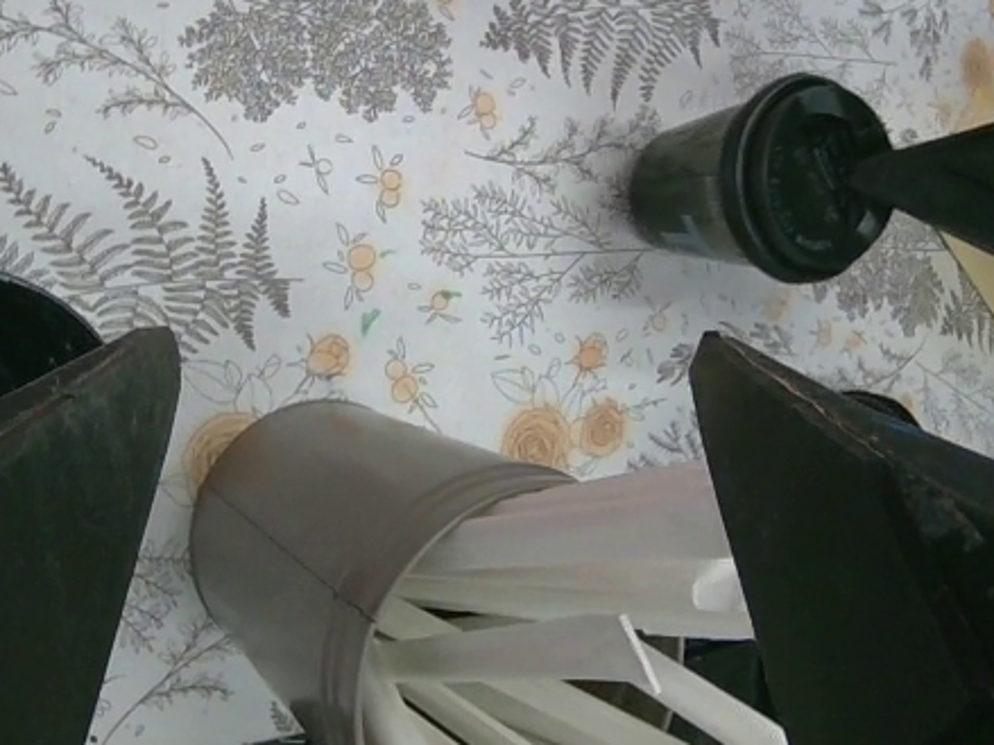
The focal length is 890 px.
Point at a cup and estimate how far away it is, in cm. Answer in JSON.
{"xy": [741, 184], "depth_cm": 36.0}
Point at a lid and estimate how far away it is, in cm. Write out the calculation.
Position in the image: (811, 132)
Opposite edges: (813, 78), (813, 279)
Span in pixels = 279 − 78 = 201 px
Real span ≈ 8.4 cm
Distance from the camera = focal length × real span ÷ span in pixels = 890 × 8.4 ÷ 201 = 37.2 cm
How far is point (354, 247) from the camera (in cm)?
37.9
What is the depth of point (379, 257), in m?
0.39
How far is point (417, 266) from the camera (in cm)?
39.5
